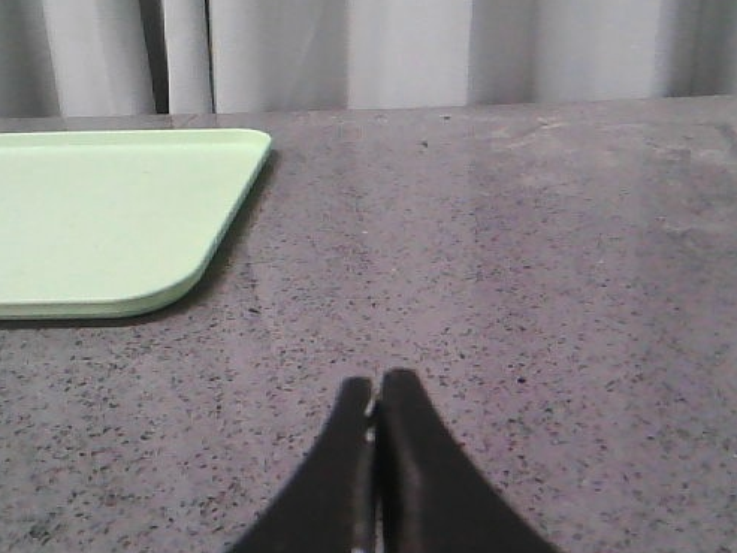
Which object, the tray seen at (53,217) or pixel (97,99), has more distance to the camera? pixel (97,99)
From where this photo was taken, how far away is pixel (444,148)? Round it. 54cm
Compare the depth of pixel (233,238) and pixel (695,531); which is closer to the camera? pixel (695,531)
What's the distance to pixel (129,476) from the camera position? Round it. 25cm
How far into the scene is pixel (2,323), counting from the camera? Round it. 33cm
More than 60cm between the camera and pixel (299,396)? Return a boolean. false
